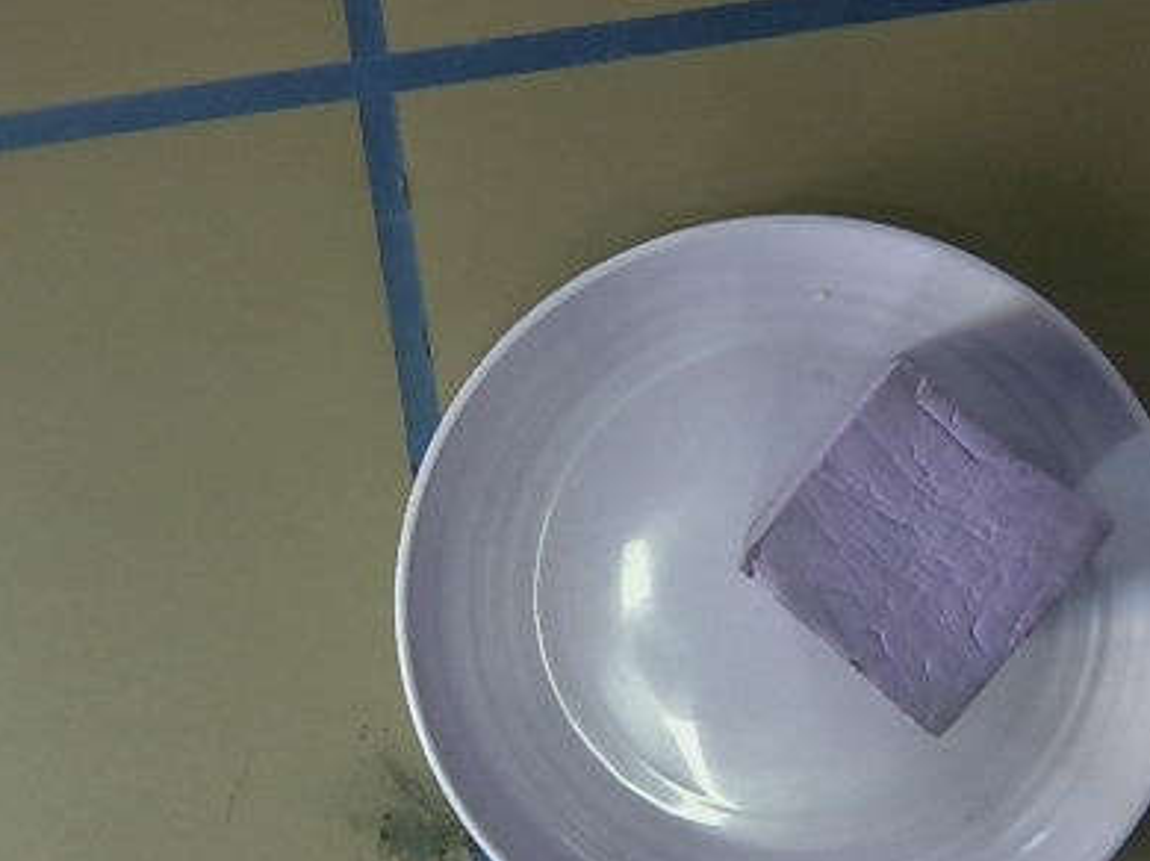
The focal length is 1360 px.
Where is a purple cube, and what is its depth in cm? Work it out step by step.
Pixel: (924, 549)
Endpoints: (821, 457), (1027, 634)
Apparent span = √((1027 − 821)² + (634 − 457)²) = 272 px
True span ≈ 5.8 cm
Depth = focal length × true span / apparent span = 1360 × 5.8 / 272 = 29.0 cm
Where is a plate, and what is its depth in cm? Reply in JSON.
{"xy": [656, 750], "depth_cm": 36.9}
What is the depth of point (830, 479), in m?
0.293
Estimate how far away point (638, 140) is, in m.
0.350
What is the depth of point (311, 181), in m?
0.359
